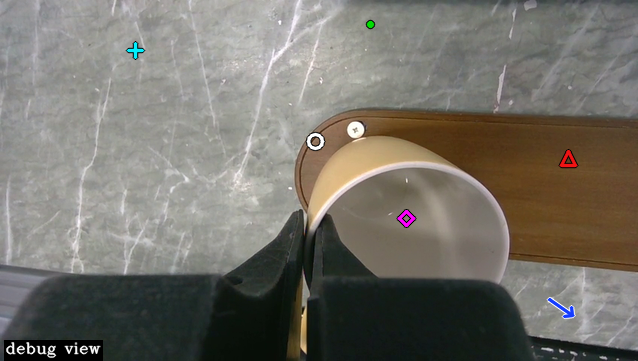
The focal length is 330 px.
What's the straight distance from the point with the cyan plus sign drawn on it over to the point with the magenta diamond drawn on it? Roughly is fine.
About 24 centimeters
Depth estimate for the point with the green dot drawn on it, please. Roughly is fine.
About 22 centimeters
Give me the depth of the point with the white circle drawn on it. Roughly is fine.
About 23 centimeters
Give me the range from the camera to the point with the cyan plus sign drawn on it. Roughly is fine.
About 26 centimeters
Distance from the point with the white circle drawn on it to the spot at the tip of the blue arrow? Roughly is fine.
About 25 centimeters
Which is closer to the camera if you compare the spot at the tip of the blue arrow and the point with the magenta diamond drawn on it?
The point with the magenta diamond drawn on it
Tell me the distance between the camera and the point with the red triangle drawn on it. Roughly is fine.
About 20 centimeters
